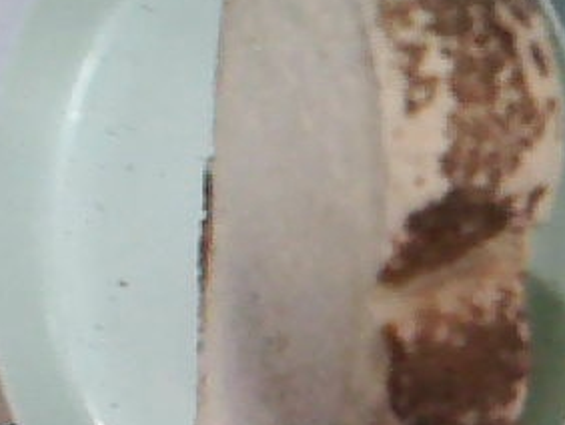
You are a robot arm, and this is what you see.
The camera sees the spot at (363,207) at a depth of 8.8cm.
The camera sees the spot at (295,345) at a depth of 11.0cm.
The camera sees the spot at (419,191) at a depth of 8.2cm.
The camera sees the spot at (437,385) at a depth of 8.5cm.
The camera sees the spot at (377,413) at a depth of 8.6cm.
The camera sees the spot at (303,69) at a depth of 10.5cm.
